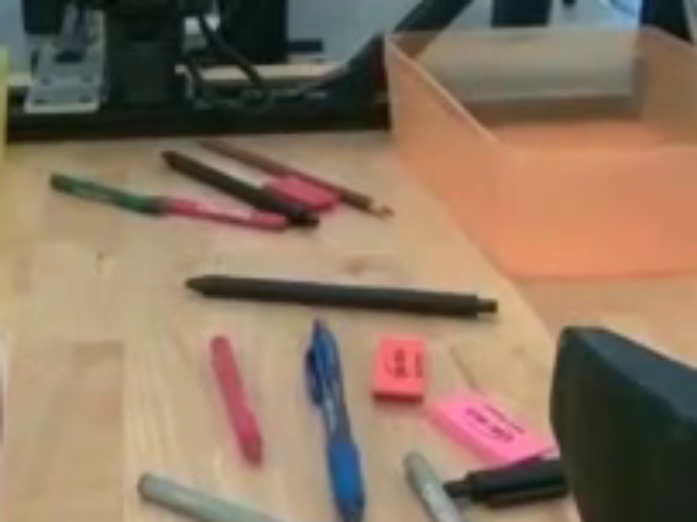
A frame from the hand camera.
Input: How far does the spot at column 49, row 475 sit from the spot at column 358, row 238, in m? Round it.
Output: 0.25 metres.
Input: In this picture, how far from the camera is the spot at column 293, row 169, in m? Round it.
Output: 0.69 metres.
Input: How much deeper does the spot at column 636, row 183 sit in the image than the spot at column 266, row 451, in m? Round it.
Output: 0.13 metres.
